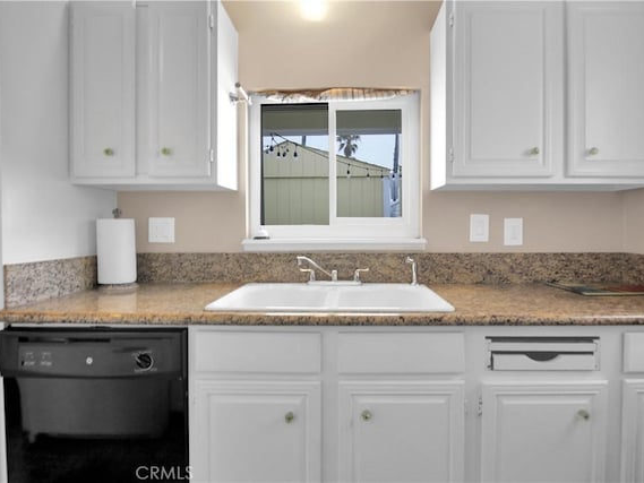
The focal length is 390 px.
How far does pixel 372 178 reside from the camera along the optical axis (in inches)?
81.4

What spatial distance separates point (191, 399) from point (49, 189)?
1.01 metres

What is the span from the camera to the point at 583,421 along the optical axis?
129cm

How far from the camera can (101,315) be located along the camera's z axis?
131cm

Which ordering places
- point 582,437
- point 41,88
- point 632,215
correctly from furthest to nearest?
point 632,215, point 41,88, point 582,437

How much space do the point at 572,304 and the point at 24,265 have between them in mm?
1995

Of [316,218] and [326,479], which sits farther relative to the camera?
[316,218]

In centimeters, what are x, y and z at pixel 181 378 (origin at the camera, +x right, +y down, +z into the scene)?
(-46, 45, 130)

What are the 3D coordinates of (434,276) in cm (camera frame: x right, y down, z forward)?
(56, 17, 194)

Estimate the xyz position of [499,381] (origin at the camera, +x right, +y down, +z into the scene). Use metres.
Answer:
(0.60, 0.47, 1.30)

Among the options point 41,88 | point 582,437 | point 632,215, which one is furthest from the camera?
point 632,215

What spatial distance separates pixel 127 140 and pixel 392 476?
1.64m

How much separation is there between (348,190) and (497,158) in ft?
2.49

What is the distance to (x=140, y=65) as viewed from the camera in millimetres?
1645

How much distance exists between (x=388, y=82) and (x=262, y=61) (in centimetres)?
65

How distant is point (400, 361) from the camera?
129cm

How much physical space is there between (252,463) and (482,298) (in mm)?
1050

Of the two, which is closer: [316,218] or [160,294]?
[160,294]

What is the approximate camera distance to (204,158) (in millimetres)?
1652

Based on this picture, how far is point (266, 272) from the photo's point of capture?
6.45 ft

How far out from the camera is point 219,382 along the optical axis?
1311mm

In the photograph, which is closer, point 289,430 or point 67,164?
point 289,430

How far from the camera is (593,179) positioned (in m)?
1.60
